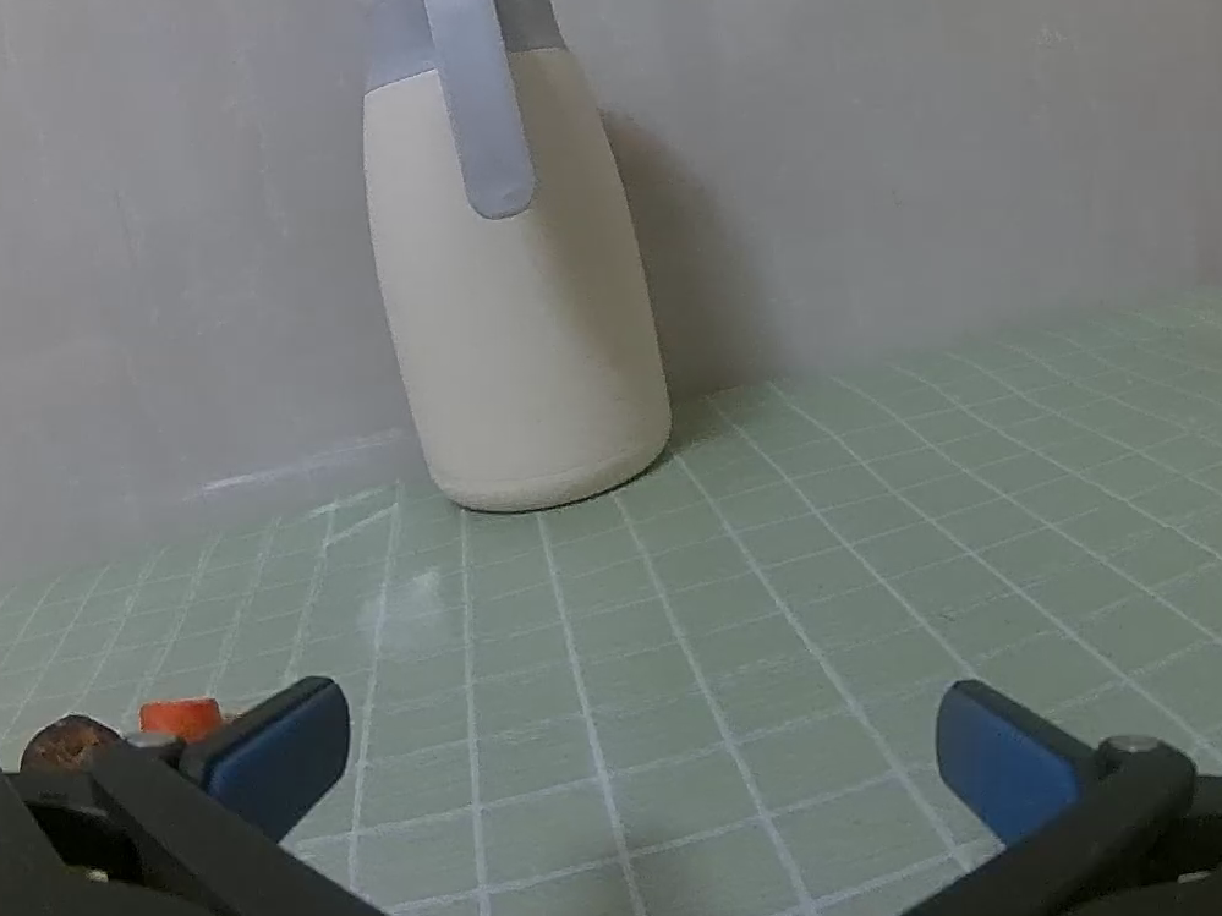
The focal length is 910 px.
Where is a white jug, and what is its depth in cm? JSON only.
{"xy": [508, 262], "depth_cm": 38.3}
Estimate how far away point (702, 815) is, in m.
0.222
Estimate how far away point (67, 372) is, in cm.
49.0
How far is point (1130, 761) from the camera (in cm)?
8.3
